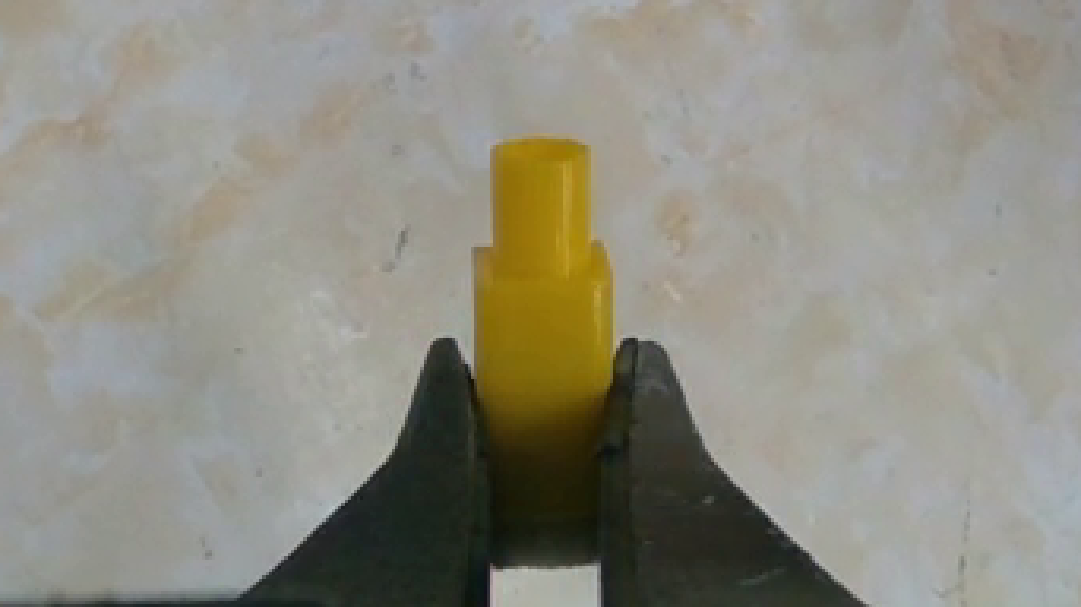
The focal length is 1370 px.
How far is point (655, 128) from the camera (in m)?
0.337
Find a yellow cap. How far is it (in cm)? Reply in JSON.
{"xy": [545, 276], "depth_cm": 12.4}
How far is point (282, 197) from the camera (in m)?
0.287
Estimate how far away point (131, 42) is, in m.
0.279
